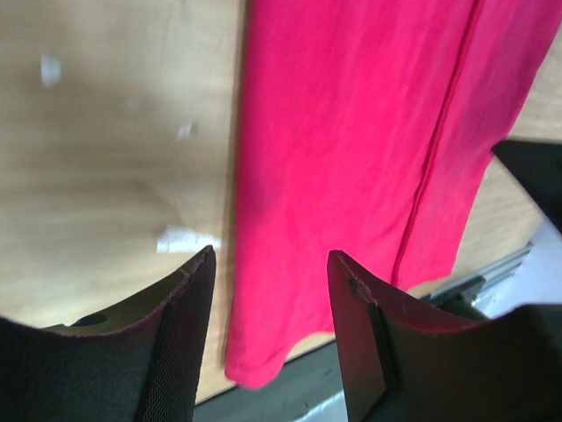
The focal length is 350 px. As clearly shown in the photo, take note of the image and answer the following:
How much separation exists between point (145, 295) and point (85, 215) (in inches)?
2.05

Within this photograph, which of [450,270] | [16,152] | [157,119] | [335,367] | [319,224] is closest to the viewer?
[16,152]

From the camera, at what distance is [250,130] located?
14.6 centimetres

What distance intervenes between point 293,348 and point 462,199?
0.199 metres

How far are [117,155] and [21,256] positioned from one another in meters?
0.048

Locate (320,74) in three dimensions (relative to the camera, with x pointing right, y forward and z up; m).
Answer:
(0.017, 0.152, 0.060)

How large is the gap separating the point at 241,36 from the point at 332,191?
10.1 cm

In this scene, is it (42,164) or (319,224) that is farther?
(319,224)

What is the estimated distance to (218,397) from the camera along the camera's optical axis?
0.250 m

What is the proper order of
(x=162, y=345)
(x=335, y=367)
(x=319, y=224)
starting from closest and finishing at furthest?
(x=162, y=345)
(x=319, y=224)
(x=335, y=367)

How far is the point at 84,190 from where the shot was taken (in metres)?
0.121

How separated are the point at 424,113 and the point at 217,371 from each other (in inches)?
8.49

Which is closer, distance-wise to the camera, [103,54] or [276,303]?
[103,54]

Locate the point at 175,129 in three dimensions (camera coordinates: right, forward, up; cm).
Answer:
(-3.9, 12.9, 3.0)

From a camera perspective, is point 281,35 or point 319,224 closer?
point 281,35

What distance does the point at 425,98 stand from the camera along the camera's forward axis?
21.0 centimetres

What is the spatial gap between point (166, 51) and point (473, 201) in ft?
1.016

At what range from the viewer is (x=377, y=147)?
0.203 m

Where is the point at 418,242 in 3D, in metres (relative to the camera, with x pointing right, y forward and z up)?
(0.120, 0.303, -0.028)

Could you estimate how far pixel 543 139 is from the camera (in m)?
0.379

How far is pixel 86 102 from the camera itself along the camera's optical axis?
0.107 m

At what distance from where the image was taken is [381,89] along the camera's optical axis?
7.06 inches

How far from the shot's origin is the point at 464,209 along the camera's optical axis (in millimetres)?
325
